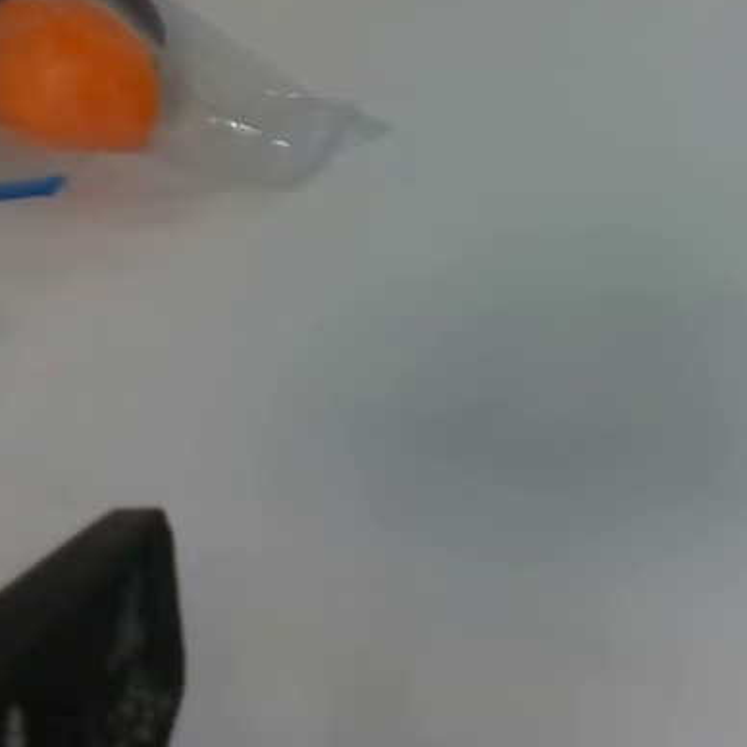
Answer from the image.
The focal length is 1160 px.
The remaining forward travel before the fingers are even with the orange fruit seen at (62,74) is 38.2 cm.
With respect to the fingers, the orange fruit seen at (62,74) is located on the left.
